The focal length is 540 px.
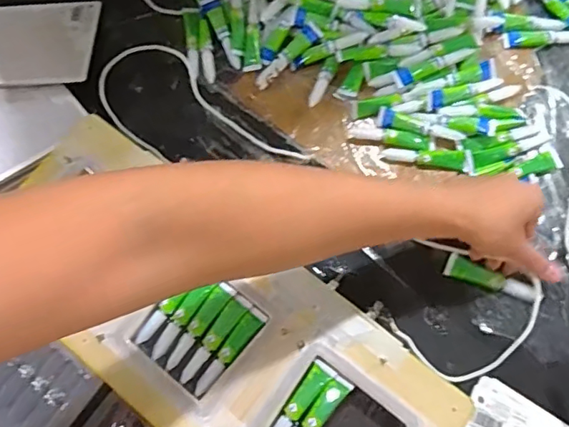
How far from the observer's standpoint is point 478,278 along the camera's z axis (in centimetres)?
46.6

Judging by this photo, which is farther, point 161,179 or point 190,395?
point 190,395

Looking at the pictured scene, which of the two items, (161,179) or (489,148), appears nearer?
(161,179)

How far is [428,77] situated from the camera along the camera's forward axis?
1.665ft

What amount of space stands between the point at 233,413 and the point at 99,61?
0.37 m

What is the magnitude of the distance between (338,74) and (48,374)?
38.2cm

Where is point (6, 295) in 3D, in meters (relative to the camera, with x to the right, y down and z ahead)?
(-0.108, 0.032, 0.214)

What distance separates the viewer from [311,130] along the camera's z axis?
0.53 metres

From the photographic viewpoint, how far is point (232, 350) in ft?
1.46

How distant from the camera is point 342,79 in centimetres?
52.7

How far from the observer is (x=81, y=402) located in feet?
1.54

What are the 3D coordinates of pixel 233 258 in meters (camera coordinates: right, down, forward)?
(-0.028, 0.025, 0.306)

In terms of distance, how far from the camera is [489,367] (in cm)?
44.8

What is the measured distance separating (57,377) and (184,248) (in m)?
0.27

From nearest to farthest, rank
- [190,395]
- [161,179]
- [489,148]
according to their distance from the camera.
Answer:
[161,179]
[190,395]
[489,148]

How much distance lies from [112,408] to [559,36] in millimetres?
543

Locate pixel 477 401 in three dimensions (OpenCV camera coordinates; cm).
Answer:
(15.9, 15.3, 43.8)

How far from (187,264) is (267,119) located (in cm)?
27.3

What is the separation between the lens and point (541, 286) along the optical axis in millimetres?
457

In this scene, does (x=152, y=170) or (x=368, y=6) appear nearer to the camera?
(x=152, y=170)

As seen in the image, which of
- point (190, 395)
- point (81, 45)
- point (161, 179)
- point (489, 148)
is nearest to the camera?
point (161, 179)

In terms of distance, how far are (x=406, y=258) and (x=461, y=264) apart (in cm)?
4.8

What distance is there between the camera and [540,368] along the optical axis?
44.4cm
